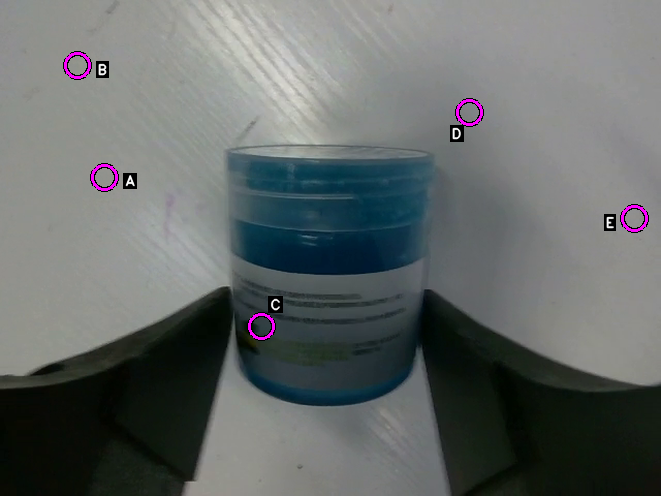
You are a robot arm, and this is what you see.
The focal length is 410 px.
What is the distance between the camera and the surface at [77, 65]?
Approximately 14.8cm.
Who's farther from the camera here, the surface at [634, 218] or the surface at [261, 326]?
The surface at [634, 218].
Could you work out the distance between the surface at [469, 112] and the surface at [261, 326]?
Approximately 10.6cm.
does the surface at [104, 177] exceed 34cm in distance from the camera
No.
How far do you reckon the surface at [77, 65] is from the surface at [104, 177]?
Approximately 4.1cm.
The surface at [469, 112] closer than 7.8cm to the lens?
No.
